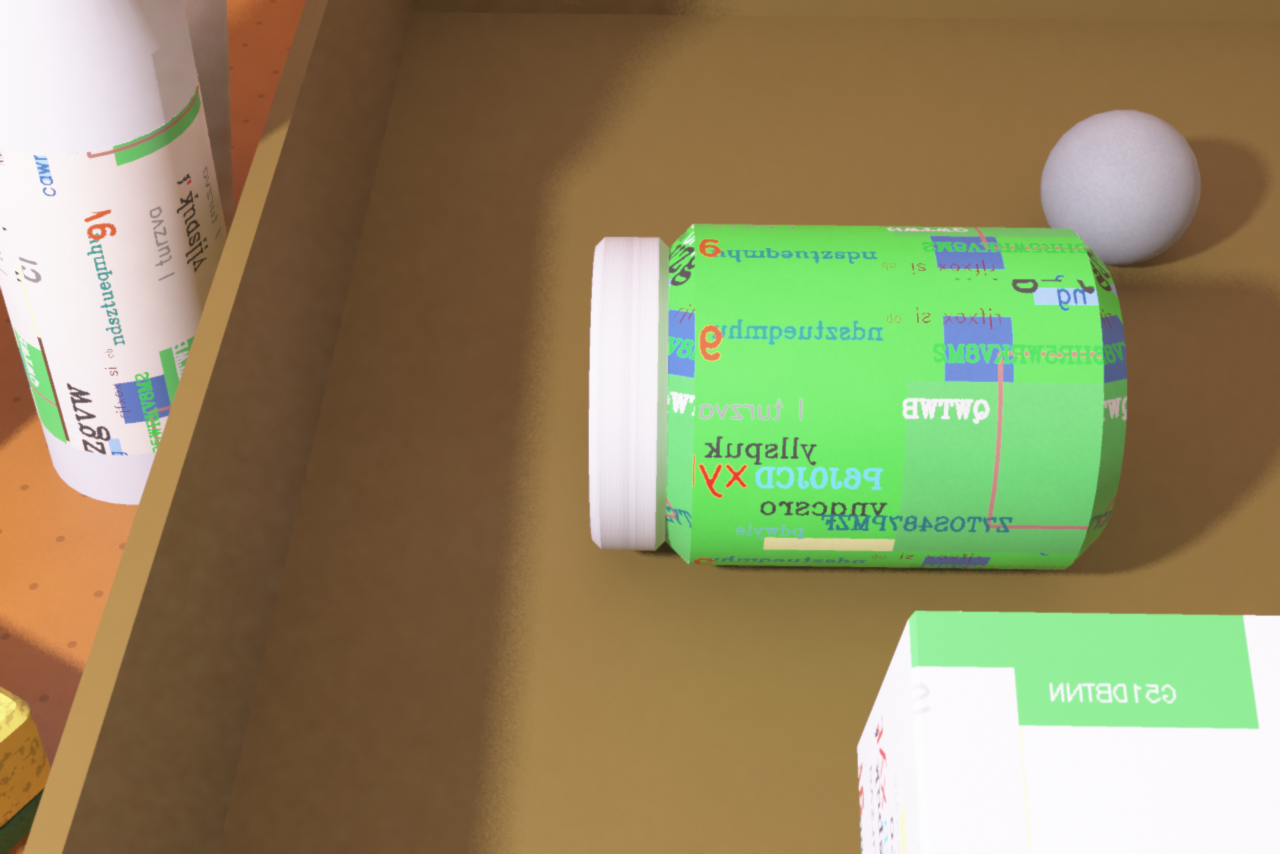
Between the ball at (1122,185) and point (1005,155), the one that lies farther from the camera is point (1005,155).
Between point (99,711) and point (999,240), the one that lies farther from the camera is point (999,240).
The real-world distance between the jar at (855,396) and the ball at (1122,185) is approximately 0.141 m.
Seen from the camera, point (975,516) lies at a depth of 0.339 m.
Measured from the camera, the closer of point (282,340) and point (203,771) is point (203,771).
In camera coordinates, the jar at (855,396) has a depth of 0.330 m.
